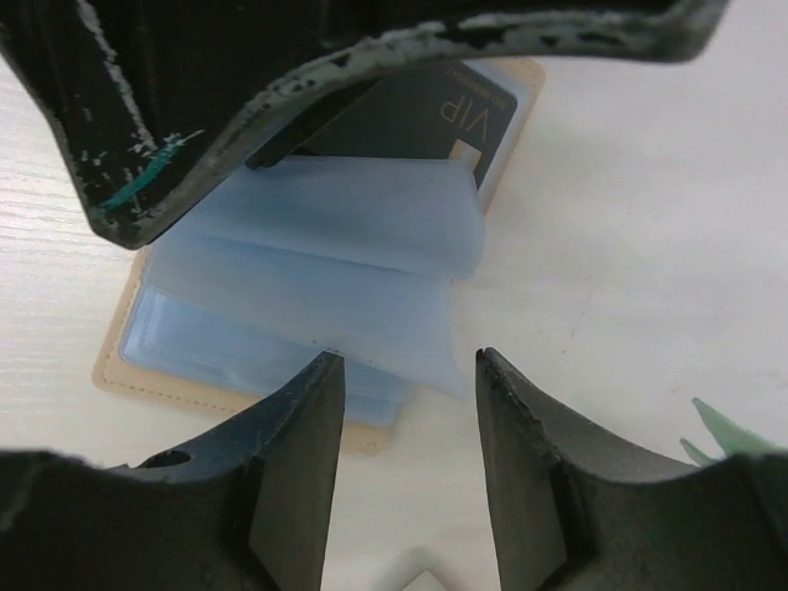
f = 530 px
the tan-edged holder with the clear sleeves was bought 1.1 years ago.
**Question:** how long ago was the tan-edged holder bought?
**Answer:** it was bought 1.1 years ago.

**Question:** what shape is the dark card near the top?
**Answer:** it looks like a rectangle with rounded corners, though part of it is hidden.

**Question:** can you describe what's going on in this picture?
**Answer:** a close-up view looks down at a pale surface with a tan-edged holder that has clear bluish plastic sleeves and a dark card in it. black gripper parts stick in from the top and bottom of the view, and one of the plastic flaps is lifted up. there's also a bit of something green at the right edge.

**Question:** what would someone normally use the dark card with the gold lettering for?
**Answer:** a card like that is normally used to show membership or get special access or perks.

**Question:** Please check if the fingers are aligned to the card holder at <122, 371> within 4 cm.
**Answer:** no

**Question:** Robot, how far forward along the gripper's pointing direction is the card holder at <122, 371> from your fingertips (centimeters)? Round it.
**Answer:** 1 cm

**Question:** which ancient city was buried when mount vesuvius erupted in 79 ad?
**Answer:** pompeii was buried by that eruption, along with nearby towns like herculaneum.

